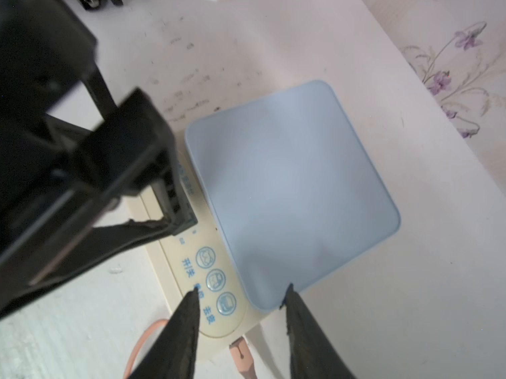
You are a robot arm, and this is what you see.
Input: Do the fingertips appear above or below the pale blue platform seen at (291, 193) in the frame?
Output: below
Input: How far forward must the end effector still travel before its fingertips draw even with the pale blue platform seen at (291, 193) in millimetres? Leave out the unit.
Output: 72
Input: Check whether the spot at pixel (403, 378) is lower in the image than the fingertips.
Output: yes
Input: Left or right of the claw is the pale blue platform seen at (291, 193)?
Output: right
